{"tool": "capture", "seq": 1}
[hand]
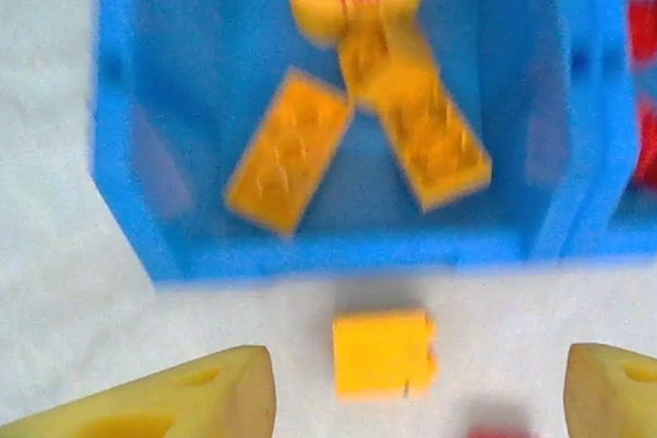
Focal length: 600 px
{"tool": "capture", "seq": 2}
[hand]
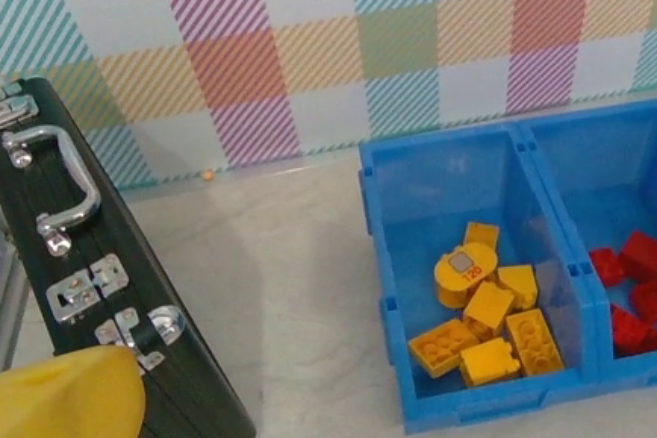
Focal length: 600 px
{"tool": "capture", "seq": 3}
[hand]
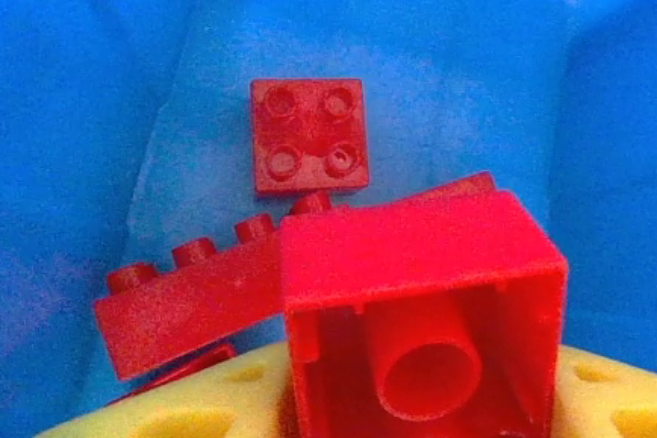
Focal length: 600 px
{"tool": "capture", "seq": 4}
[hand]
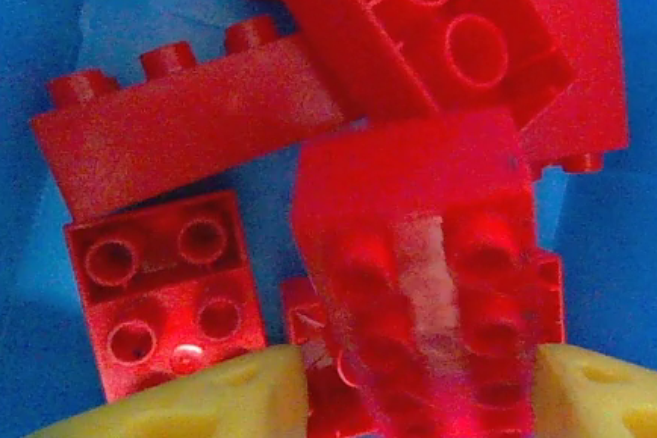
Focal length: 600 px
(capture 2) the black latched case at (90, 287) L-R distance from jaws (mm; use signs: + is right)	-185
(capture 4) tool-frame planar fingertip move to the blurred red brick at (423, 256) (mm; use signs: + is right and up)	0, 26
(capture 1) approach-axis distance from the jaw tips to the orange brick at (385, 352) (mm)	116
